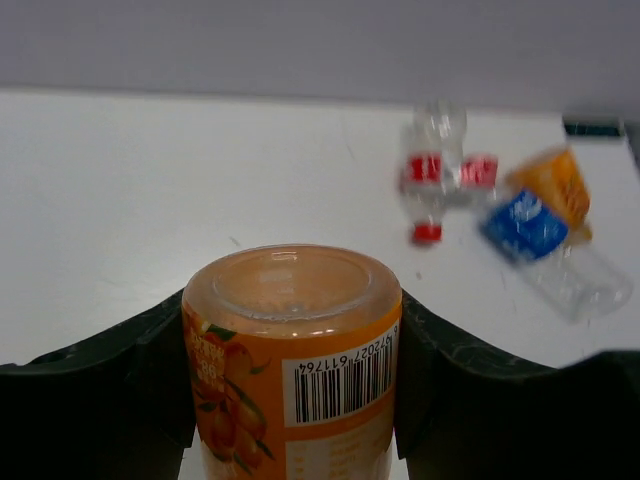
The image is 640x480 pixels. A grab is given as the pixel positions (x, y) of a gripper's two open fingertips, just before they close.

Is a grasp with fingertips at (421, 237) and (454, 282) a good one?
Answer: No

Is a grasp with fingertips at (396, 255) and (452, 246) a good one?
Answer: No

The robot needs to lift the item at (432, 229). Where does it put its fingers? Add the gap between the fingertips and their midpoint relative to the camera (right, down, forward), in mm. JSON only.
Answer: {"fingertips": [[419, 252], [423, 218]], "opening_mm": 41, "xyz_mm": [125, -10, 448]}

